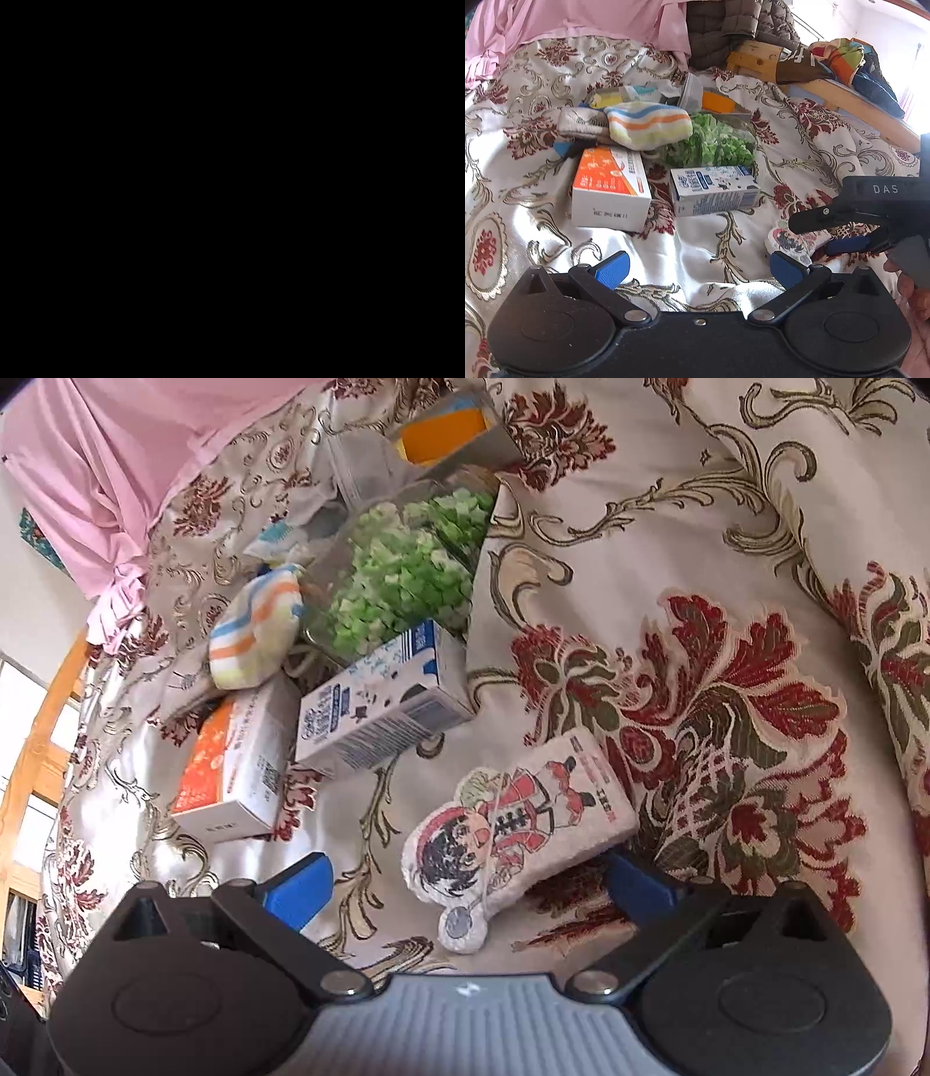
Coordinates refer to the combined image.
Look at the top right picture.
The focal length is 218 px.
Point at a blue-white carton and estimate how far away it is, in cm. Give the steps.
Location: (714, 189)
Edge pixels: (670, 193), (759, 188)
Size in pixels = sqrt((759 - 670)^2 + (193 - 188)^2) = 89 px
Real size ≈ 11.5 cm
Depth = focal length * real size / size in pixels = 218 * 11.5 / 89 = 28.2 cm
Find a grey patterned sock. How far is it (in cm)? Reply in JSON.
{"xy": [581, 122], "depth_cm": 24.4}
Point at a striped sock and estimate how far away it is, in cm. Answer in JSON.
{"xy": [648, 123], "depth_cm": 28.1}
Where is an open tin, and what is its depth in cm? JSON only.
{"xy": [717, 101], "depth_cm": 46.2}
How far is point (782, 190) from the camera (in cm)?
30.8
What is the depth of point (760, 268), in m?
0.220
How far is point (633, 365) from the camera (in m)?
0.040
